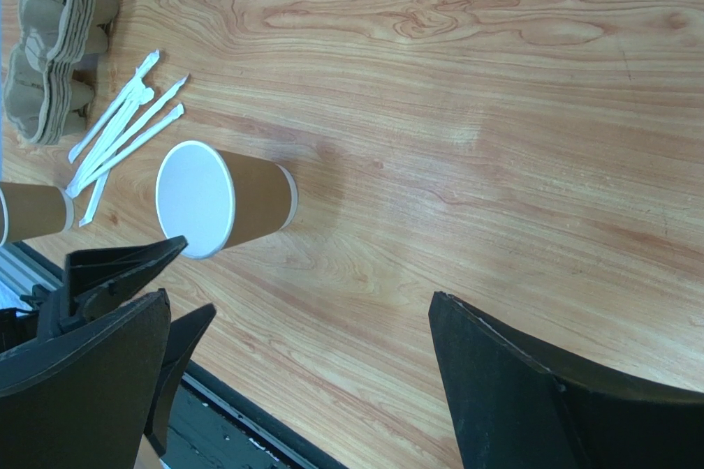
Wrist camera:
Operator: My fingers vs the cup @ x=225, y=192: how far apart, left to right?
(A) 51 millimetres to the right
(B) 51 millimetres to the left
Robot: (B) 51 millimetres to the left
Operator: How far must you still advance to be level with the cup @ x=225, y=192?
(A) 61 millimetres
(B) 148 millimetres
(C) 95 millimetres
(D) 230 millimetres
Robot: (B) 148 millimetres
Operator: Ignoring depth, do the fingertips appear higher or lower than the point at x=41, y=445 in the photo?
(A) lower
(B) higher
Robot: (B) higher
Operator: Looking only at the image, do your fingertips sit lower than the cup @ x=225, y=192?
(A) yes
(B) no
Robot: (A) yes
